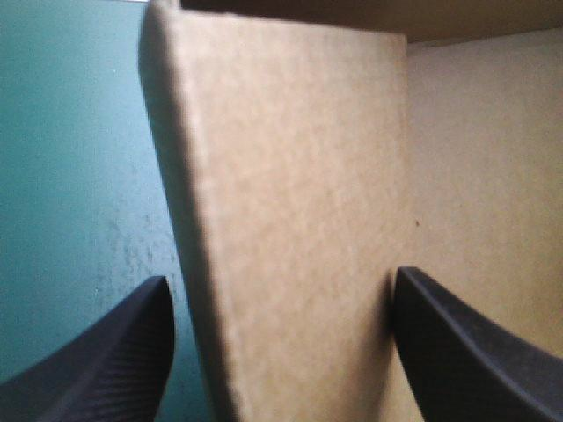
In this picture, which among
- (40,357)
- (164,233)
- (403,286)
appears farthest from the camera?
(164,233)

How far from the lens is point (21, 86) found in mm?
386

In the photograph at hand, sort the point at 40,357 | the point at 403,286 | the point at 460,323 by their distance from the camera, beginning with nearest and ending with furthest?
1. the point at 460,323
2. the point at 403,286
3. the point at 40,357

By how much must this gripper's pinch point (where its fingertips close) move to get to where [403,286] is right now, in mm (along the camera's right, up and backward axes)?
(30, 7, 10)

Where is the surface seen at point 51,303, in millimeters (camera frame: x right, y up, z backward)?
(-160, -81, -310)

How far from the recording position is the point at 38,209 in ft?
1.11

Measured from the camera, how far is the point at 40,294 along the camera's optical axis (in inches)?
12.27

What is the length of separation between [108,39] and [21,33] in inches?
2.99

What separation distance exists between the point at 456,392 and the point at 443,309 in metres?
0.02

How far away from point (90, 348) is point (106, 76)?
382mm

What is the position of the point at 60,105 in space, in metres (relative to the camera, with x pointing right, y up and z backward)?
(-0.192, 0.074, -0.387)

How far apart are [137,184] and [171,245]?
0.06 m

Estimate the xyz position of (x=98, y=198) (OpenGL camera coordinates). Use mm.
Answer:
(-146, -7, -356)

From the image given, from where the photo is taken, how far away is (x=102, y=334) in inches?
3.40

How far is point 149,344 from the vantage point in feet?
0.33

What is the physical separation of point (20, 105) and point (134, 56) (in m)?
0.11

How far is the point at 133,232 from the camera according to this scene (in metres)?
0.35

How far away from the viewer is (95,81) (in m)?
0.41

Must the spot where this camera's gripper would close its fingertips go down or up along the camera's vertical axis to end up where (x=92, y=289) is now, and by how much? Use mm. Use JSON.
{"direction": "down", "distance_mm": 42}

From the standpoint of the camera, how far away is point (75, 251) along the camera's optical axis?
332 millimetres

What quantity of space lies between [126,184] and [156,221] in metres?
0.04

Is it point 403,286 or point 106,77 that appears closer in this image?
point 403,286

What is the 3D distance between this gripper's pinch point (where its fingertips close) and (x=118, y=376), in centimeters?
4.9

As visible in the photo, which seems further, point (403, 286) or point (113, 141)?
point (113, 141)

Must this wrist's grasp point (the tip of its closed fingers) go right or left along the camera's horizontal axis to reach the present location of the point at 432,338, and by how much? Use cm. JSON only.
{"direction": "right", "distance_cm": 3.1}

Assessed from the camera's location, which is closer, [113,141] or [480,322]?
[480,322]

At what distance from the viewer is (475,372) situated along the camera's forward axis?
7.5 cm
